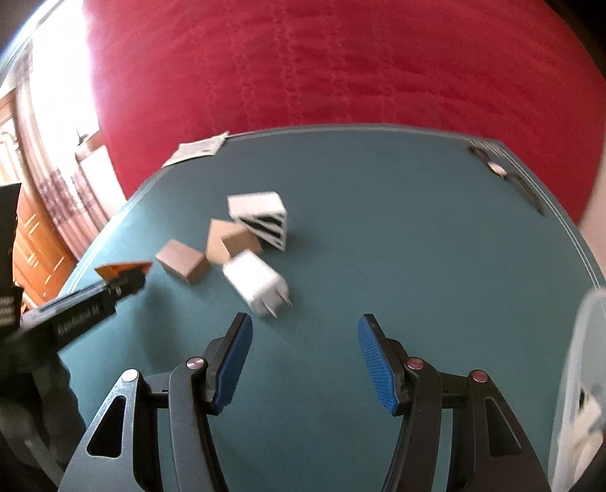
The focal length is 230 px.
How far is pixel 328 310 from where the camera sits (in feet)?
0.524

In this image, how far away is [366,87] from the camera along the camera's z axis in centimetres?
36.6

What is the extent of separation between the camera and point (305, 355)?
0.140 metres

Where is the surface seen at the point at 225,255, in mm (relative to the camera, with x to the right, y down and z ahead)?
(-69, -2, 199)

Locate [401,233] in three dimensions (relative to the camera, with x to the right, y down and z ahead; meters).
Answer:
(0.088, -0.022, 0.198)

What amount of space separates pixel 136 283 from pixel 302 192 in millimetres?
197

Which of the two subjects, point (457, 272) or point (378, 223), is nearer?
point (457, 272)

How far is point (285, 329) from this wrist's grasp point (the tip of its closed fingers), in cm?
3.1

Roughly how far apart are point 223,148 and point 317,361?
0.439 metres

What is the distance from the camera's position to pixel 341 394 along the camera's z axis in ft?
0.394

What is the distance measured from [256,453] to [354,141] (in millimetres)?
412

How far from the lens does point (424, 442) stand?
0.039m

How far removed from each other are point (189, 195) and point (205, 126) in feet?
0.990

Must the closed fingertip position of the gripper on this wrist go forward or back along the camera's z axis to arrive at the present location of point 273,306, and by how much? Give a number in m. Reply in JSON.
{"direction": "forward", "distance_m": 0.034}

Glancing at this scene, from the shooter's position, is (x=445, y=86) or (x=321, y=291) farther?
(x=445, y=86)

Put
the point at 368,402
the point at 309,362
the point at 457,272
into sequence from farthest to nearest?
the point at 457,272, the point at 309,362, the point at 368,402

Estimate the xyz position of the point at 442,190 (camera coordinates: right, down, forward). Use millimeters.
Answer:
(164, -80, 235)

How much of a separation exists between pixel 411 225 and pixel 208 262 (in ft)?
0.624

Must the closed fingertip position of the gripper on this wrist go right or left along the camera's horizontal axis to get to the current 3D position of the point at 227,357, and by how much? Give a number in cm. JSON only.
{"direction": "left", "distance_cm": 3.0}

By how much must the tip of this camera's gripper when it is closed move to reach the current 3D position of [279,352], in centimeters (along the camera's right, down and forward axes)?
(-1.7, 2.5, 1.5)

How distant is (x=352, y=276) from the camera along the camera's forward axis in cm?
17.6

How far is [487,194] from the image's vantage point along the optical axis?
22.2 cm

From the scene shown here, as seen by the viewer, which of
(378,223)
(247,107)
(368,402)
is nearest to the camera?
(368,402)

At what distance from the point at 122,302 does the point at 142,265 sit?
6.2 centimetres

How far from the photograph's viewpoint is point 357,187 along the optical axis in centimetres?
25.5

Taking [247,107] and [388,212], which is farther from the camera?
[247,107]

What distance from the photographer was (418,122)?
0.386 metres
